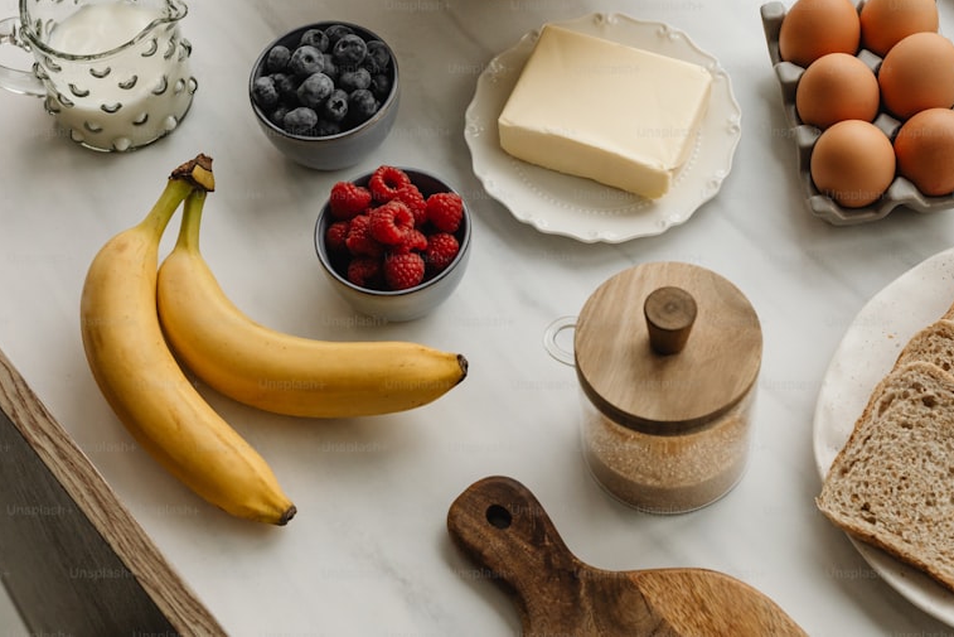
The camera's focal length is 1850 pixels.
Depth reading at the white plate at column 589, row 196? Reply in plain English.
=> Roughly 1008 mm.
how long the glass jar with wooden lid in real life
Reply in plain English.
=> It measures roughly 115 mm.
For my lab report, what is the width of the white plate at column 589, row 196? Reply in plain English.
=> The white plate at column 589, row 196: about 147 mm.
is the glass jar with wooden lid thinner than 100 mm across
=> Yep
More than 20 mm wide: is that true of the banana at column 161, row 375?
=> Yep
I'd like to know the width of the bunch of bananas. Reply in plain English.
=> It measures about 177 mm.
